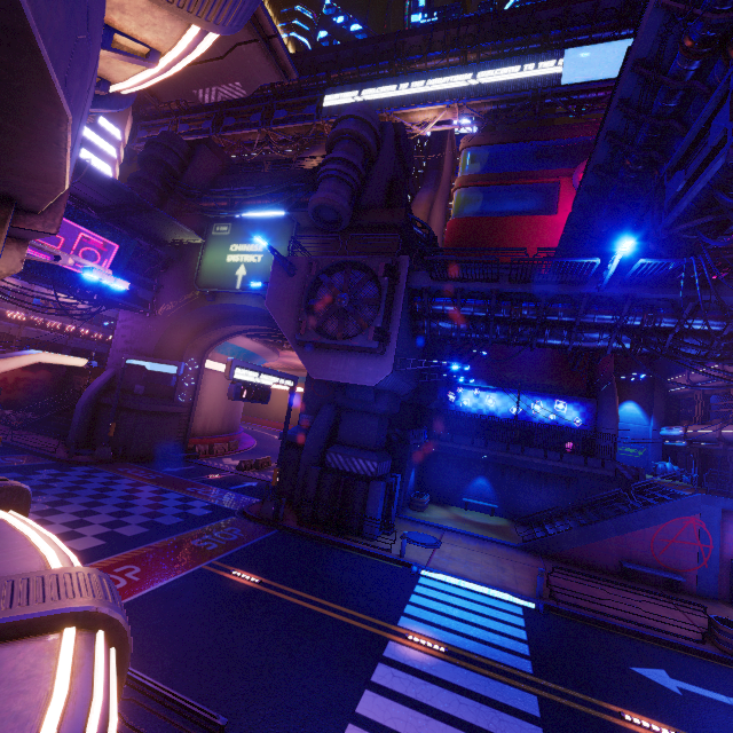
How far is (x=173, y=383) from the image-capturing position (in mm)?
24047

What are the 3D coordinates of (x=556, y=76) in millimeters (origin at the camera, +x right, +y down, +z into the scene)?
(18425, -28222, 35625)

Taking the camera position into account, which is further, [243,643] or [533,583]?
[533,583]

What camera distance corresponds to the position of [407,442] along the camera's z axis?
23594 millimetres

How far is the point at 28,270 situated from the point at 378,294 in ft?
66.0

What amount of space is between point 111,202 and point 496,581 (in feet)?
92.6

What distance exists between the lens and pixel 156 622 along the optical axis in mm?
9484

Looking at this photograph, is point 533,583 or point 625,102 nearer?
point 625,102

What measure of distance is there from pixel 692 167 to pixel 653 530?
16293 mm

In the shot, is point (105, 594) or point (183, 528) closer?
point (105, 594)

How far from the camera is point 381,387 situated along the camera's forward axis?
17.7m

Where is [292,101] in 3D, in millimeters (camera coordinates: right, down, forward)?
(-9335, -33504, 46312)

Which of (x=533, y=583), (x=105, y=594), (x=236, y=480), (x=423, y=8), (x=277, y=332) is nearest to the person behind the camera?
(x=105, y=594)

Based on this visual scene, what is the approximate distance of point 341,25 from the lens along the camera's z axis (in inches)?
3091

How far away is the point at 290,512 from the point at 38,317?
39611 millimetres

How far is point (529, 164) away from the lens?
3728 centimetres

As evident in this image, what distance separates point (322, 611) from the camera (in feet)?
36.9

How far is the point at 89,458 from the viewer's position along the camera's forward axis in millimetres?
24391

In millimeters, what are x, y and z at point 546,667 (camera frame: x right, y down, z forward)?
(5041, 8402, 10242)

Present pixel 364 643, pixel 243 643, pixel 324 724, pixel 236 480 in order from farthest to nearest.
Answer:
pixel 236 480
pixel 364 643
pixel 243 643
pixel 324 724

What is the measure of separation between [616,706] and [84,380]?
5115 centimetres

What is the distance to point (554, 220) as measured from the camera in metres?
35.2

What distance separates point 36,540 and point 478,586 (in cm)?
1540
